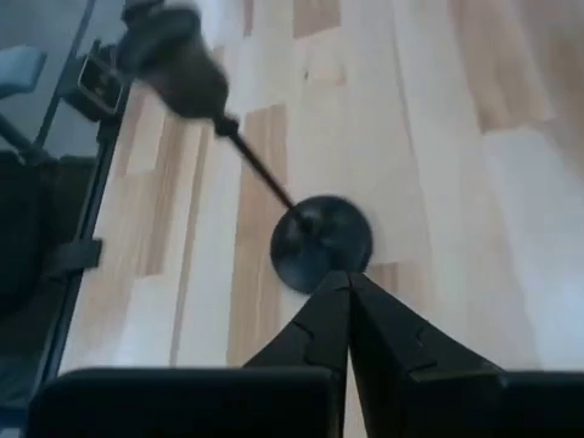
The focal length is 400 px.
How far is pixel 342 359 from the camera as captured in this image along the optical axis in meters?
0.062

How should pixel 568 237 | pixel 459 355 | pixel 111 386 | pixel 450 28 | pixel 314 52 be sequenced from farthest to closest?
1. pixel 314 52
2. pixel 450 28
3. pixel 568 237
4. pixel 459 355
5. pixel 111 386

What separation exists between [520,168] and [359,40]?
170 millimetres

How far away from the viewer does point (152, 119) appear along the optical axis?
37.6 cm

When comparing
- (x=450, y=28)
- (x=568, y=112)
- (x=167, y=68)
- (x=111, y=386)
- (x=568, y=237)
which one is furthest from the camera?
(x=450, y=28)

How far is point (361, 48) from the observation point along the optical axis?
32.0cm

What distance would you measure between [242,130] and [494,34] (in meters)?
0.201

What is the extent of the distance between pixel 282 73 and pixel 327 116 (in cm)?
6.9

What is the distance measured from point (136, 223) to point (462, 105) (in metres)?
0.261

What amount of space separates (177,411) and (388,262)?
21.1 cm

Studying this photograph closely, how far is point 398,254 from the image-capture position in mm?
235

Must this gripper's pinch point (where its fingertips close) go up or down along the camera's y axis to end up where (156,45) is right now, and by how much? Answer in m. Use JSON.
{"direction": "up", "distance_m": 0.070}

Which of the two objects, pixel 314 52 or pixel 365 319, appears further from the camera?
pixel 314 52

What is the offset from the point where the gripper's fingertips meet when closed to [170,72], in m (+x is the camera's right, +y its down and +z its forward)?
(-0.052, -0.064, 0.014)

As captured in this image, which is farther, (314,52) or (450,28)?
(314,52)

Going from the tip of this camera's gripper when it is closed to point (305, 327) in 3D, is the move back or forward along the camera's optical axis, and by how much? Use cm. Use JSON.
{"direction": "back", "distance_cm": 3.7}

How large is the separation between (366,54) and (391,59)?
0.071 ft

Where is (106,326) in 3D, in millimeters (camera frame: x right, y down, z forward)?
(-134, 78, 292)

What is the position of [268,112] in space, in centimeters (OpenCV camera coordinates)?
(-1.9, -8.7, 32.6)

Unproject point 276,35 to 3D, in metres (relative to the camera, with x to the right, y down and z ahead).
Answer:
(-0.014, -0.168, 0.365)

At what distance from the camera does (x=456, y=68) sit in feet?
0.907

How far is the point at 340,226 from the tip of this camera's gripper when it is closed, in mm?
136

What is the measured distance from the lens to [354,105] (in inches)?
11.67

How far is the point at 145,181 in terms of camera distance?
0.343 m

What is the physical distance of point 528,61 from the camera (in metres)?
0.258

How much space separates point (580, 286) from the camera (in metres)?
0.192

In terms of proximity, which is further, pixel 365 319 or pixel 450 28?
pixel 450 28
